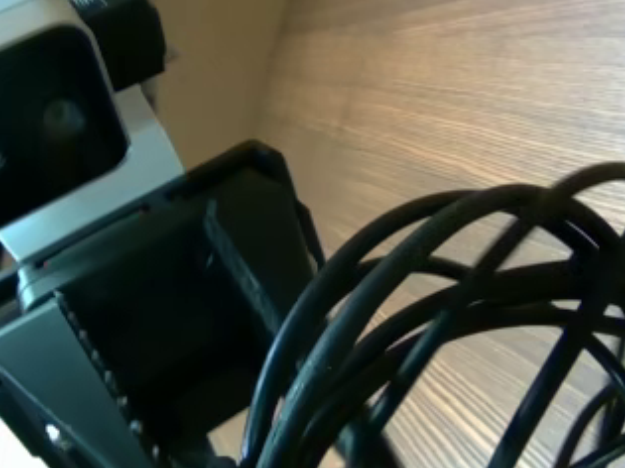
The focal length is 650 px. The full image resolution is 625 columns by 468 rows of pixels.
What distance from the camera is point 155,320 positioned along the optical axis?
6.33 inches

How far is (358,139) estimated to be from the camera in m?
0.611

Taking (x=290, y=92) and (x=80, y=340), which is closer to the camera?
(x=80, y=340)

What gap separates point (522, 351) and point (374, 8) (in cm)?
38.4

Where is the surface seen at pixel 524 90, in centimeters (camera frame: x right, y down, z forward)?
(13.5, -9.2, 42.6)

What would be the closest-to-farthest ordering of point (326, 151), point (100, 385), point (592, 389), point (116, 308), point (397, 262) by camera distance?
point (397, 262) → point (100, 385) → point (116, 308) → point (592, 389) → point (326, 151)

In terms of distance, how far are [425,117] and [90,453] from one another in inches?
17.26

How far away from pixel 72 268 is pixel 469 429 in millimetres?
323

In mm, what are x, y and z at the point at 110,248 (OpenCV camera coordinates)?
(-50, 4, 155)

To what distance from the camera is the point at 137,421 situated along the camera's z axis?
0.125m

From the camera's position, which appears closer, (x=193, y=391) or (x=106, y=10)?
(x=106, y=10)

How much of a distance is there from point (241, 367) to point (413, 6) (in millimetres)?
468

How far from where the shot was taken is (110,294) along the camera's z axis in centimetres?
15.3

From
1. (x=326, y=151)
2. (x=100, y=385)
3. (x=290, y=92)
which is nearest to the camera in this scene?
(x=100, y=385)

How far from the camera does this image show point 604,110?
36.8cm

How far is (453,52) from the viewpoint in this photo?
1.648ft

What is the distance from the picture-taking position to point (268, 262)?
0.483 feet

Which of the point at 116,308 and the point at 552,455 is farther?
the point at 552,455

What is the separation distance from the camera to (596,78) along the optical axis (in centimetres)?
37.6

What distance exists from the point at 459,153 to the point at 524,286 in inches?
14.58

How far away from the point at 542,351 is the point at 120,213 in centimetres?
28.1

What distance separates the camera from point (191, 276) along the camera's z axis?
0.162m

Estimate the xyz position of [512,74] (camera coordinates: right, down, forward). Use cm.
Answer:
(13.1, -10.5, 43.8)
